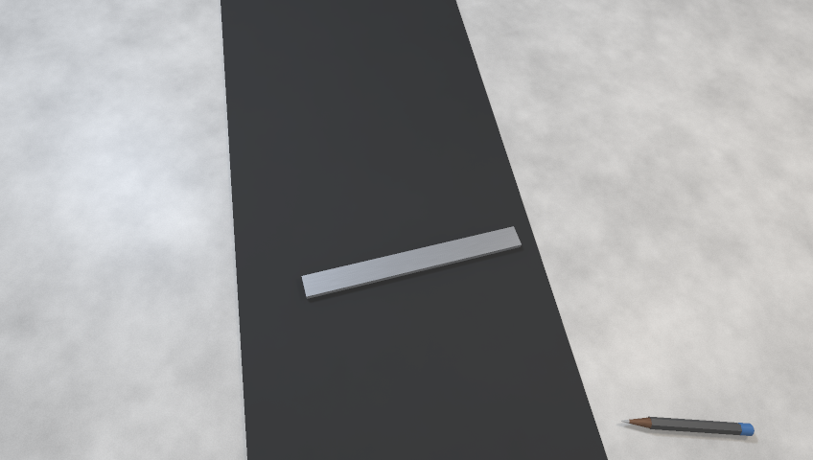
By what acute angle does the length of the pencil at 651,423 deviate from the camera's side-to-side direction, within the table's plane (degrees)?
3
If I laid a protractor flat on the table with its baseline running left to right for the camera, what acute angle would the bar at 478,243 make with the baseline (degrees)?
17
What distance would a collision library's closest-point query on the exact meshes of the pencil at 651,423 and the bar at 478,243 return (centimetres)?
16
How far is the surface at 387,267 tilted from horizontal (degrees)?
0
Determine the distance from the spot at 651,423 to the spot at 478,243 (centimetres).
20
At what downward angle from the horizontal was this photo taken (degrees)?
62
